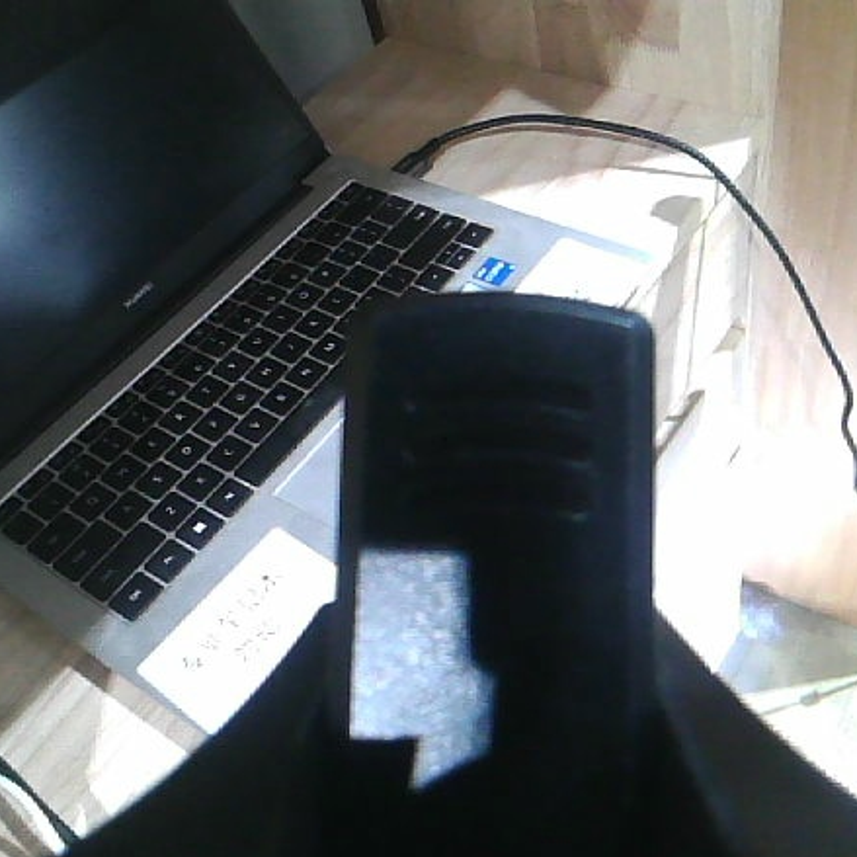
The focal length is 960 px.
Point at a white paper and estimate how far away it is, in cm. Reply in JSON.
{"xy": [225, 649], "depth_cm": 38.8}
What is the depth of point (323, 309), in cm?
50.9
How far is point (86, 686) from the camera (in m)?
0.400
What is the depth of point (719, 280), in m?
0.600
